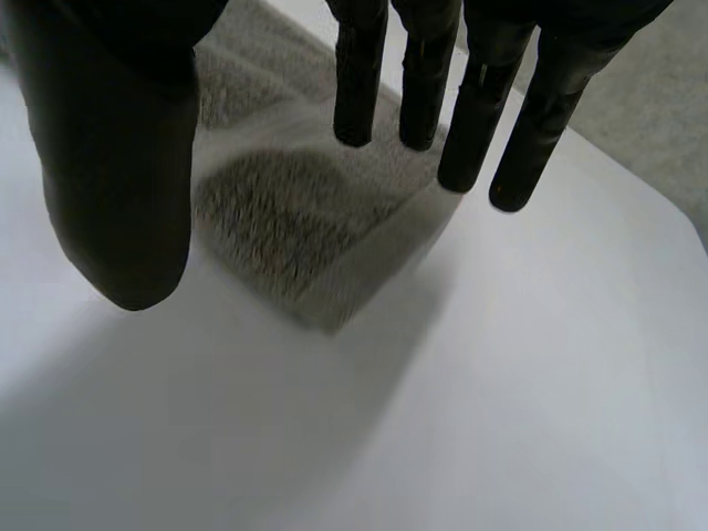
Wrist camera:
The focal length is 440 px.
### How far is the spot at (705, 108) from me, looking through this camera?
~537 mm.

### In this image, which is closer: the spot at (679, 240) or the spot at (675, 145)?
The spot at (679, 240).

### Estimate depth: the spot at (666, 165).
~582 mm.

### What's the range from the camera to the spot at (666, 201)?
~563 mm.

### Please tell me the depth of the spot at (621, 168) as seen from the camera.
~576 mm.

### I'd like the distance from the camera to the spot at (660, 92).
~547 mm.

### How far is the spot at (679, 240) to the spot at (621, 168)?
~137 mm.

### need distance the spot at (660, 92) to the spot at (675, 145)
~73 mm.

